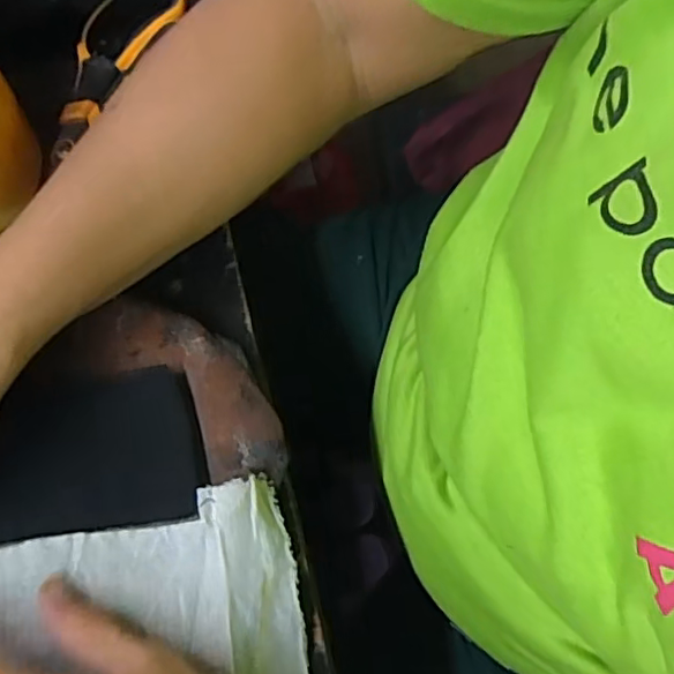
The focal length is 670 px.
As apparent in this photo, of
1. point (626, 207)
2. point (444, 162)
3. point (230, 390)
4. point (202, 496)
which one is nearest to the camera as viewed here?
point (626, 207)

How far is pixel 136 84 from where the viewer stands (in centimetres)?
28.3

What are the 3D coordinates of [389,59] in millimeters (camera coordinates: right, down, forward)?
(22, -119, 299)

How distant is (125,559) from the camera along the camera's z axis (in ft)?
0.947

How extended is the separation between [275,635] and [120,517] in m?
0.086

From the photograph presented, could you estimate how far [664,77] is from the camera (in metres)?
0.197

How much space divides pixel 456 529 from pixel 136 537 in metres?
0.160

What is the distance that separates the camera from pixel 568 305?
8.99 inches

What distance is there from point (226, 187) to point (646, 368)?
19.1cm

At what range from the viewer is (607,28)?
8.55 inches

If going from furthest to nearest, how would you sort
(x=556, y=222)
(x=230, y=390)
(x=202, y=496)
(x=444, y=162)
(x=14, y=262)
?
(x=444, y=162) → (x=230, y=390) → (x=202, y=496) → (x=14, y=262) → (x=556, y=222)

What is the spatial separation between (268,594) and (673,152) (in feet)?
0.739

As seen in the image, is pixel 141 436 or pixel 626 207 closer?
pixel 626 207

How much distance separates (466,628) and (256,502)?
16.7 centimetres

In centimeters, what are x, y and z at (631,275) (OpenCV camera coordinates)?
(9.0, -1.8, 21.3)

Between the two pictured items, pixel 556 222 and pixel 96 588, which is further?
pixel 96 588

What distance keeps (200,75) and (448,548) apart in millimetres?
260

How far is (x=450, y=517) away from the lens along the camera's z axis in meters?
0.345

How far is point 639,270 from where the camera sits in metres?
0.211

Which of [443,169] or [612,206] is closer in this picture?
[612,206]

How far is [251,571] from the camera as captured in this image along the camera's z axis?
0.932 feet

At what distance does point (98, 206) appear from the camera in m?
0.272

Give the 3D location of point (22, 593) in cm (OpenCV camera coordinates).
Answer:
(-13.6, 11.2, 28.1)
